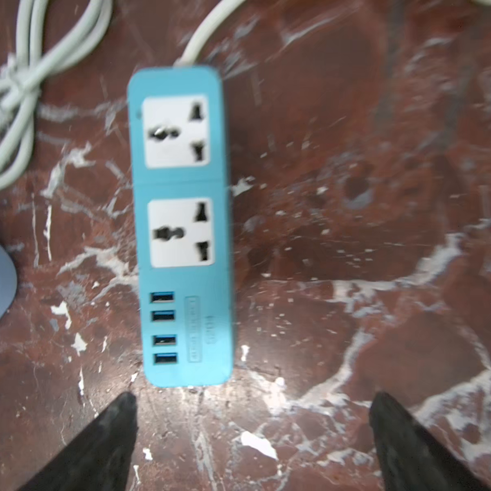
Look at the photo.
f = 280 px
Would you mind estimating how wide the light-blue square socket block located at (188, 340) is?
around 5.0 cm

